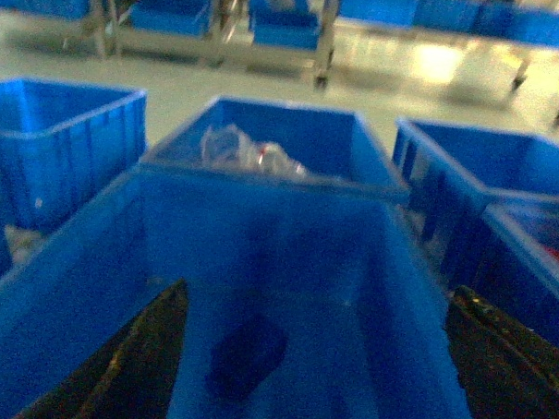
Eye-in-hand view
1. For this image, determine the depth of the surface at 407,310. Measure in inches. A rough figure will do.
In this image, the depth of the surface at 407,310 is roughly 13 inches.
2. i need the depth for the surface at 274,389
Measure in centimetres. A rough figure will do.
From the lens, the surface at 274,389 is about 39 centimetres away.
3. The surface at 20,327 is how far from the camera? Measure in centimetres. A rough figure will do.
The depth of the surface at 20,327 is 26 centimetres.
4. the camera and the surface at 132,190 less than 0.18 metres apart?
no
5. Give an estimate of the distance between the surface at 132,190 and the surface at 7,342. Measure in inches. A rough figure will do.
The surface at 132,190 and the surface at 7,342 are 9 inches apart.
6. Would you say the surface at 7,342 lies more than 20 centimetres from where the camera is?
yes
